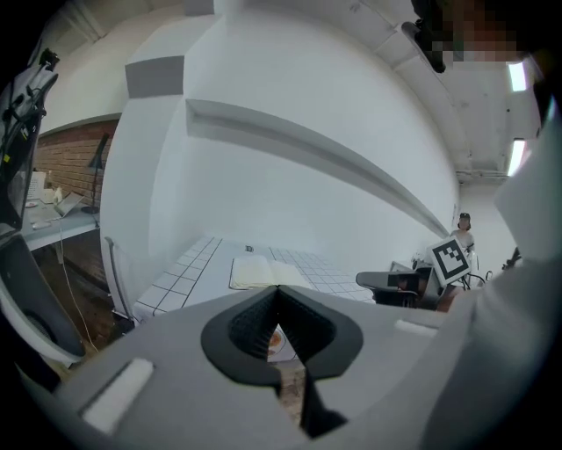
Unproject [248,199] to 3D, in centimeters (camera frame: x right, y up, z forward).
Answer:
(-18.1, 14.3, 75.7)

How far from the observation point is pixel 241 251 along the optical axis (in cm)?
65.3

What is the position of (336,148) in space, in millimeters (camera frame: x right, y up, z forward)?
(346, 460, 710)

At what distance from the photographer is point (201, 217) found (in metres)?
0.71

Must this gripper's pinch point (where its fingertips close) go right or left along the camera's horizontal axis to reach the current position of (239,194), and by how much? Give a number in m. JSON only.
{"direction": "left", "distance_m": 0.242}

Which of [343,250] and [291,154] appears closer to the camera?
[291,154]

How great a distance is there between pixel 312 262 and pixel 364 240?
650 millimetres

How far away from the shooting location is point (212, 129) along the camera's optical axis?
0.62 m

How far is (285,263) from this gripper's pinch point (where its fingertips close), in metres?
0.56

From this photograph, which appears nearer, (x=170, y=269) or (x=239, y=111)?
(x=170, y=269)

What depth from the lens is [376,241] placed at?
3.615 ft

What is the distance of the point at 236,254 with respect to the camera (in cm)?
60.3

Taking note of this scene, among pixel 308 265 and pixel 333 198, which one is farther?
pixel 333 198

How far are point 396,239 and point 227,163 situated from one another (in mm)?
1753

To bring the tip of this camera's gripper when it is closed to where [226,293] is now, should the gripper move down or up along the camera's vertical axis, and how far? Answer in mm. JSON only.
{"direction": "down", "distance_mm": 143}

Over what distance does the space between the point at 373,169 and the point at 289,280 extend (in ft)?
3.14

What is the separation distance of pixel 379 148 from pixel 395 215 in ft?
2.49

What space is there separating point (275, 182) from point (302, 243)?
443mm

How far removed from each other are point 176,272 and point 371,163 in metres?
1.16

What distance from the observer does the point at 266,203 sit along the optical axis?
31.05 inches

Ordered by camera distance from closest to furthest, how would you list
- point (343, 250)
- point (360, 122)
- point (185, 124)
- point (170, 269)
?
point (170, 269), point (185, 124), point (360, 122), point (343, 250)

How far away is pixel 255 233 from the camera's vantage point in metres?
0.81

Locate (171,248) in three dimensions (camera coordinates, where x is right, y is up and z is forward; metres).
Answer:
(-0.680, -0.157, 0.693)

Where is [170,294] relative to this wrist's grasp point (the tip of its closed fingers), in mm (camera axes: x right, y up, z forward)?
(-278, -124, 140)

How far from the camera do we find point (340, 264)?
3.408 ft

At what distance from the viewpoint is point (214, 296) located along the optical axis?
30.5cm

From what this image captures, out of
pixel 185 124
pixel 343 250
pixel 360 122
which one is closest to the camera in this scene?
pixel 185 124
